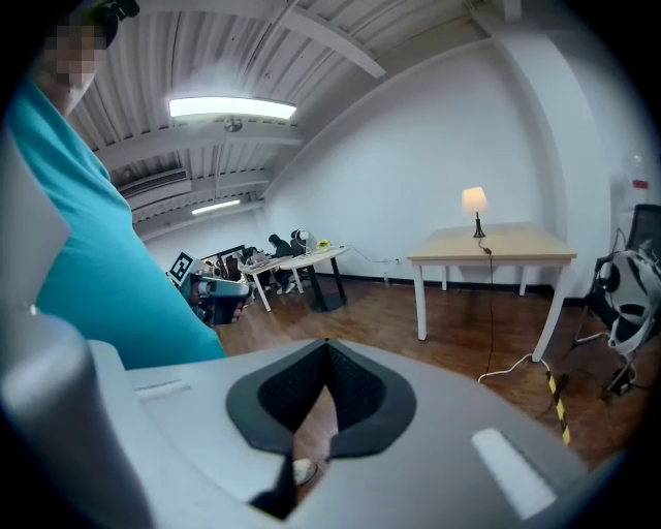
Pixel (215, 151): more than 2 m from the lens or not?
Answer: yes
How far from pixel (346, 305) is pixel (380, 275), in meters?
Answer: about 0.741 m
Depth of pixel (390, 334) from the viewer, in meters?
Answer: about 1.296 m
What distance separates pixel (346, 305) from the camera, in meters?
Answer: about 2.022 m
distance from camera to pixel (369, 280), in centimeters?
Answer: about 252.5 cm
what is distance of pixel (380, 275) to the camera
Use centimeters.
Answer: about 233.7 cm
